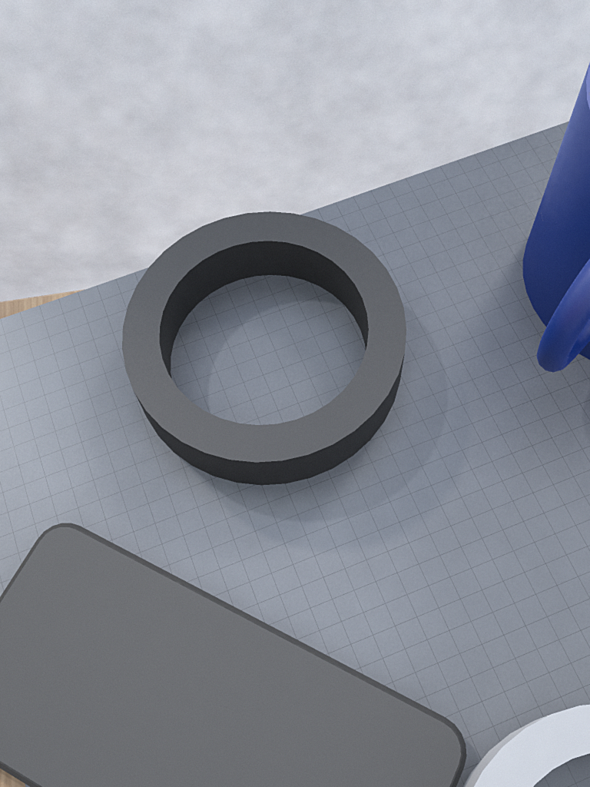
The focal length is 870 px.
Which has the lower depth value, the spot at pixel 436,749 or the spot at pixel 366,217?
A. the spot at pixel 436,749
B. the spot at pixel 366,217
A. the spot at pixel 436,749
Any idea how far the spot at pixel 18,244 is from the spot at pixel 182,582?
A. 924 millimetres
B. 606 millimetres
B. 606 millimetres
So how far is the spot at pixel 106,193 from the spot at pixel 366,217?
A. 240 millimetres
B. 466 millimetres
B. 466 millimetres
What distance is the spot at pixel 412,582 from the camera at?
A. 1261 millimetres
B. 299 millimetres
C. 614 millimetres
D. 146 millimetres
B. 299 millimetres
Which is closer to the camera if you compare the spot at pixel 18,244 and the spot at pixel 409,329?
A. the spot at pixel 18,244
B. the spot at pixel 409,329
B. the spot at pixel 409,329
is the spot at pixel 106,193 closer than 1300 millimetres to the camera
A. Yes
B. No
A. Yes
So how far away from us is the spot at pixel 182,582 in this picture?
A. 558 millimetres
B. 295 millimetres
B. 295 millimetres
